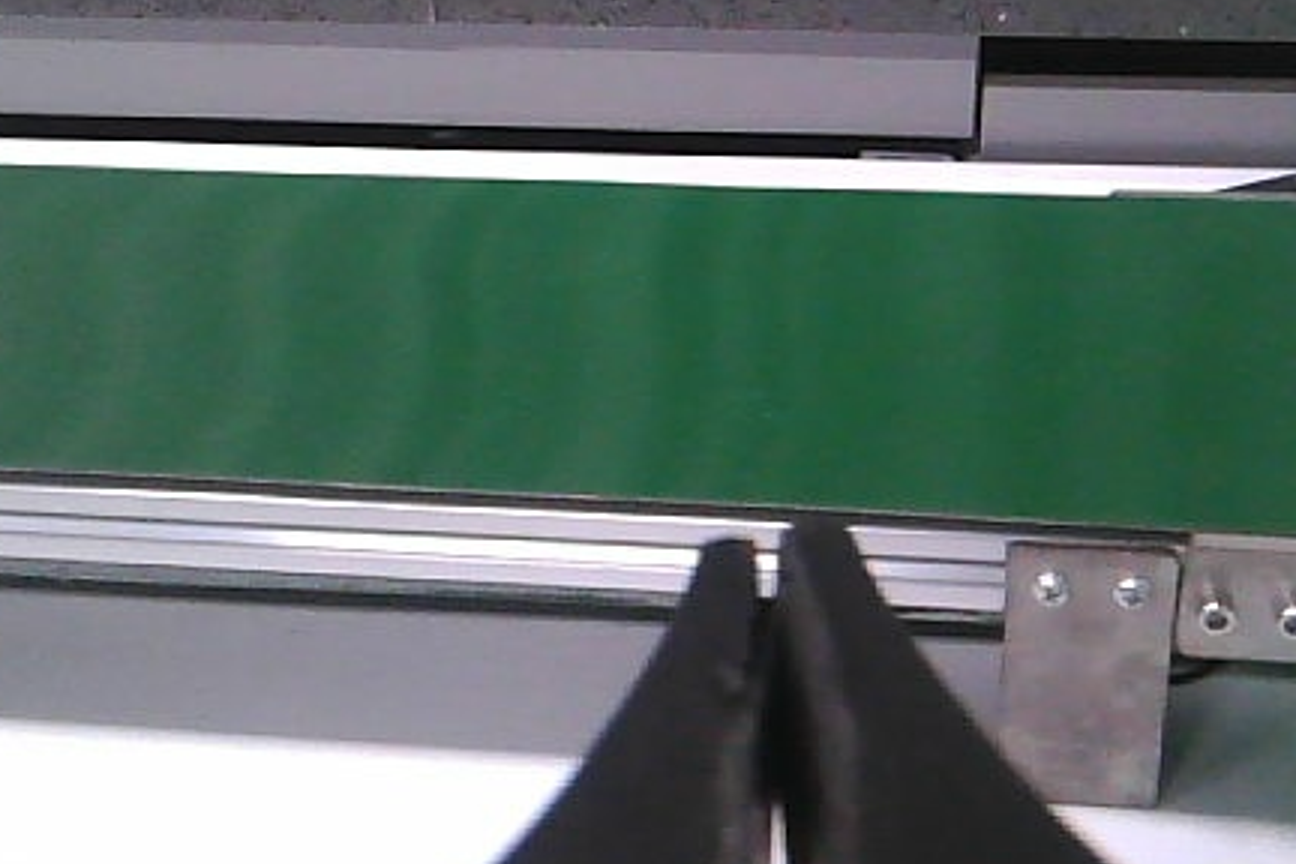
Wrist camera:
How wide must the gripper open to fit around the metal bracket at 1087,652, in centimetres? About 3.3 centimetres, judging by the image.
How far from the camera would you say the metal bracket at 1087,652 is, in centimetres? Maybe 29.2 centimetres.
